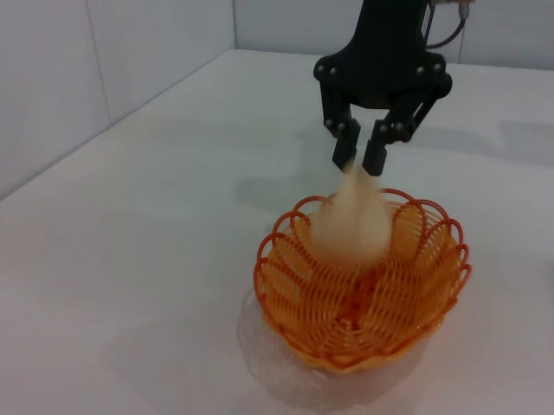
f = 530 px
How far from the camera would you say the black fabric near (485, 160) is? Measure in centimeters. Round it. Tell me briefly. I'd need a view that shows the black fabric, and this one doesn't.
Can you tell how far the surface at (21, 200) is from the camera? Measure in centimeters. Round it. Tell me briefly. Maybe 52 cm.
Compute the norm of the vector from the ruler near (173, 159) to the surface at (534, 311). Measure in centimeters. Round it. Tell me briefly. I can't tell, because I don't see any ruler.
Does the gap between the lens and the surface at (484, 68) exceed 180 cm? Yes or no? no
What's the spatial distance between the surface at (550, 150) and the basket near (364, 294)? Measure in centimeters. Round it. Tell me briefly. About 35 cm.
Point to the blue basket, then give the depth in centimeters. There isn't a blue basket in this view.
